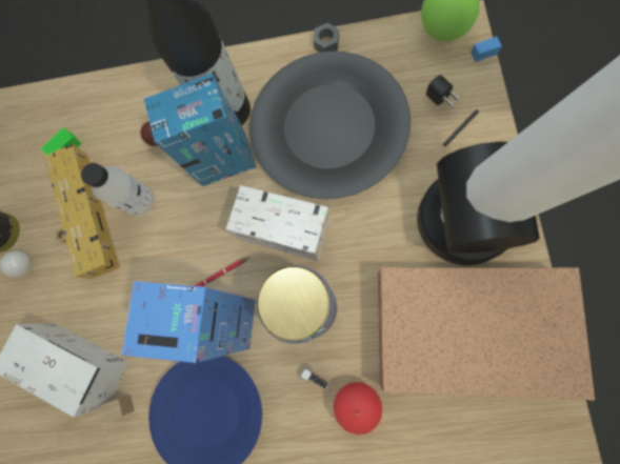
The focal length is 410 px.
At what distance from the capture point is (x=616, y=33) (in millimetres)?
1559

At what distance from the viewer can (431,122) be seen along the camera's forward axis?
618mm

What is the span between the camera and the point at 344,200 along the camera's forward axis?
1.984 feet

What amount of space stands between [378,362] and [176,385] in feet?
0.920

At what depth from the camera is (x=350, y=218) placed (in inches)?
23.55

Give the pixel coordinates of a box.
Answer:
(186,323)

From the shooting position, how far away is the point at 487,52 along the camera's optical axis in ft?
2.016

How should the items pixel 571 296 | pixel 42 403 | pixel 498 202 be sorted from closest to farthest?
1. pixel 498 202
2. pixel 571 296
3. pixel 42 403

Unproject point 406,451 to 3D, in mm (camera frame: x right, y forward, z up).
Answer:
(125, 524, -283)

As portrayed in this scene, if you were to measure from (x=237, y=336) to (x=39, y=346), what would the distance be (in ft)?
0.864

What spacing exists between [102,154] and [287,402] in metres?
0.486

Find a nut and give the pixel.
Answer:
[323,34]

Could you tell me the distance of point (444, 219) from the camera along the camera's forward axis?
488mm

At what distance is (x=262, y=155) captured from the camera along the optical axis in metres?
0.618

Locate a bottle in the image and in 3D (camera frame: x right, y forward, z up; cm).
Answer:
(118, 188), at (-25.8, 54.5, 5.8)

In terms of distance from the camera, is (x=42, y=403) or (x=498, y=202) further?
(x=42, y=403)

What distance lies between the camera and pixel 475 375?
47.9 cm

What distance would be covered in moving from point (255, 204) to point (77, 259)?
27.7 cm

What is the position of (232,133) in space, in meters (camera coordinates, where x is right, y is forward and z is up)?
(-0.098, 0.511, 0.124)

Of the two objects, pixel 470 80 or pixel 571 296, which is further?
pixel 470 80
